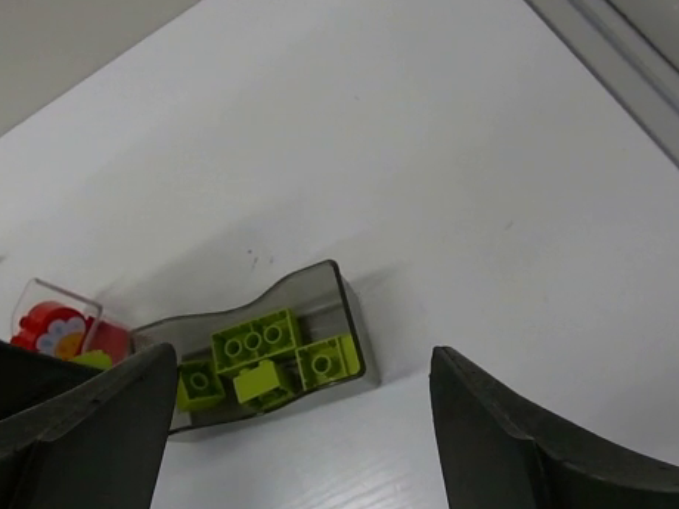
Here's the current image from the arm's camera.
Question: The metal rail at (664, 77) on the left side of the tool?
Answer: Nope

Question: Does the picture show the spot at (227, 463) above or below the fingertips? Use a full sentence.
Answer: In the picture, the spot at (227, 463) is below the fingertips.

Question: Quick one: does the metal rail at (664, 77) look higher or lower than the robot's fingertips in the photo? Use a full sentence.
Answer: The metal rail at (664, 77) is higher in the photo.

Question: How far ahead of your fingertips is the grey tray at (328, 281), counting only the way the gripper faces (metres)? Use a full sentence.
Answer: Along the gripper's pointing direction, the grey tray at (328, 281) lies ahead of the fingertips by 0.181 metres.

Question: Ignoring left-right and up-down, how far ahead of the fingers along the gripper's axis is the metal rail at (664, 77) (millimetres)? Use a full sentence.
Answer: The along-axis distance from the fingertips to the metal rail at (664, 77) works out to 307 millimetres.

